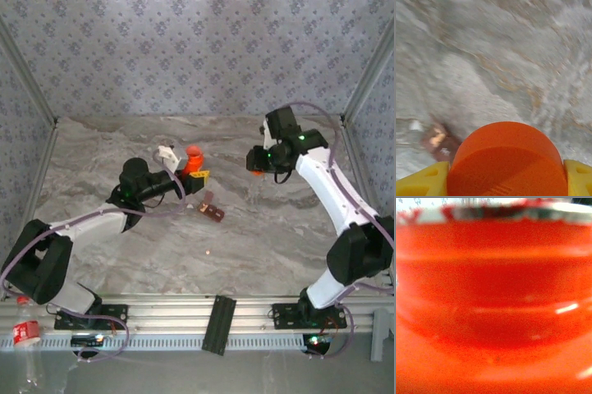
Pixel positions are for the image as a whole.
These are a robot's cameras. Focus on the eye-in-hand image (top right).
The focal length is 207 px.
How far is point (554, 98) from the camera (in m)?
0.28
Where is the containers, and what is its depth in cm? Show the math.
Location: (440, 143)
Opposite edges: (428, 151), (448, 130)
Size in pixels = sqrt((448 - 428)^2 + (151 - 130)^2) = 29 px
True size: about 4.2 cm
Distance = focal length * true size / size in pixels = 207 * 4.2 / 29 = 30.0 cm
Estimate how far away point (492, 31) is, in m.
0.31
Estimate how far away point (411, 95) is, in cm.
33.9
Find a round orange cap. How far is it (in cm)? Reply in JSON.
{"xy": [507, 177], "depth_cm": 7.5}
